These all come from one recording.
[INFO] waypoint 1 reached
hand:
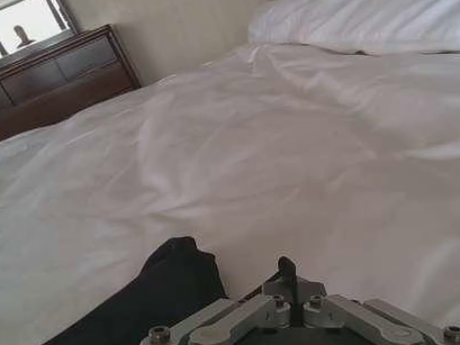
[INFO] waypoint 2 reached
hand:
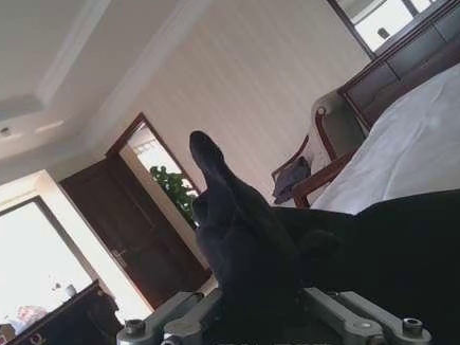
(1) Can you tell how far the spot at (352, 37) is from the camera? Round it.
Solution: around 133 inches
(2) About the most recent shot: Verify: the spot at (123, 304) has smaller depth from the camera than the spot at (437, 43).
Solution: no
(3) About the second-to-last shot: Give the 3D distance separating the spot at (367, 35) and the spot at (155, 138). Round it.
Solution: around 15 inches
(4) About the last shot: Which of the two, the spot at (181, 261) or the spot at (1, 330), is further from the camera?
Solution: the spot at (181, 261)
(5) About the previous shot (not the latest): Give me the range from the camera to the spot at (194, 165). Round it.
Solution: around 23 inches
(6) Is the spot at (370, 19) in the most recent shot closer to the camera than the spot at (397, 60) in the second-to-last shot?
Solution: no
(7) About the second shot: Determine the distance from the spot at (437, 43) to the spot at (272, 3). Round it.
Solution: around 59 inches
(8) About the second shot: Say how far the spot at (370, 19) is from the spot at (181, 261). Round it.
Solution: around 135 inches
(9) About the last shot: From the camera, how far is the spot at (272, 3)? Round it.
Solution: around 143 inches
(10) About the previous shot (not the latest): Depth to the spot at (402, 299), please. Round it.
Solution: around 9 inches
